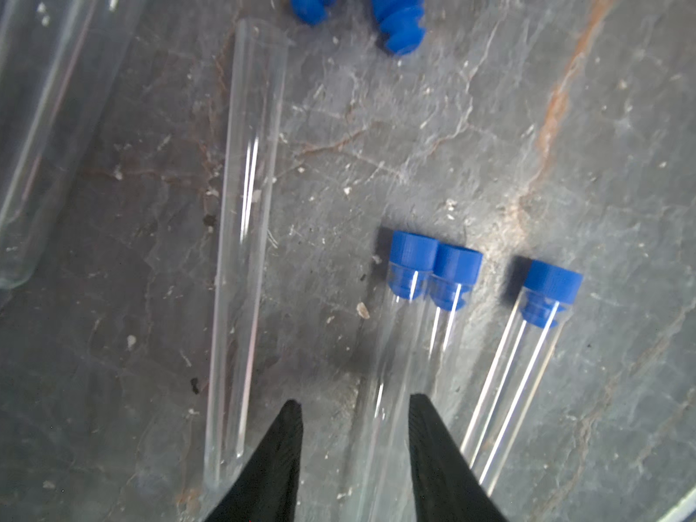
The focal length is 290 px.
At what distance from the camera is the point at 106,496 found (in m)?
0.123

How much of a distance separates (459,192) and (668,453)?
0.451ft

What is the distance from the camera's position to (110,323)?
0.110 metres

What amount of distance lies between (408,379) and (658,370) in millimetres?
100

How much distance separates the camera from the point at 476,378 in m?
0.115

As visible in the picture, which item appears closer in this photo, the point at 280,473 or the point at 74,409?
the point at 280,473

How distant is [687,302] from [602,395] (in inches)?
1.81

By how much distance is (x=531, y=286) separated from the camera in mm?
100

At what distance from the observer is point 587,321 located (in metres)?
0.111

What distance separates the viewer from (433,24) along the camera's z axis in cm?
9.2

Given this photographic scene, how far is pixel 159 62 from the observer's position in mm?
94

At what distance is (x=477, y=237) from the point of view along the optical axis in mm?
105

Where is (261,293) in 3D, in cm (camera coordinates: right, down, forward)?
(-3.2, 1.1, 10.8)

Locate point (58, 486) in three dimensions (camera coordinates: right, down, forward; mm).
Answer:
(-117, 85, 122)

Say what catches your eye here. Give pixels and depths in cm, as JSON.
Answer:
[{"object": "test tubes", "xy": [392, 361], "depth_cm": 11.3}, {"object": "stoppers", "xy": [411, 257], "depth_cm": 9.3}]

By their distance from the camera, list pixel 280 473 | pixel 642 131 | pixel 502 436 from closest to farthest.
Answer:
pixel 280 473 < pixel 642 131 < pixel 502 436

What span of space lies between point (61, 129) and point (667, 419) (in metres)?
0.249

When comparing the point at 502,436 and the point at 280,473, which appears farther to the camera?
the point at 502,436
